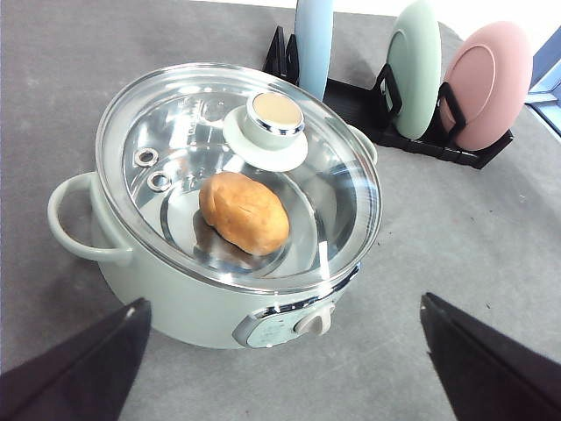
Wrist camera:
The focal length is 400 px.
What's the spatial distance between the point at (177, 227) and the point at (249, 55)? Report lengths in inches. Answer: 15.8 in.
As seen in the photo, which lies farther from the camera: the point at (306, 357) or the point at (48, 74)? Answer: The point at (48, 74).
If I'm looking through this camera, how far away is the point at (177, 227)? Report lengths in inches. Answer: 15.4 in.
Which is further off, the point at (174, 252) or the point at (249, 55)? Answer: The point at (249, 55).
The point at (194, 297) is it farther from camera than the point at (196, 131)? (Y/N) Answer: N.
Estimate, in the real 3D scene, the distance from the point at (194, 297) to the point at (174, 252). Report lengths in inches. Answer: 1.4 in.
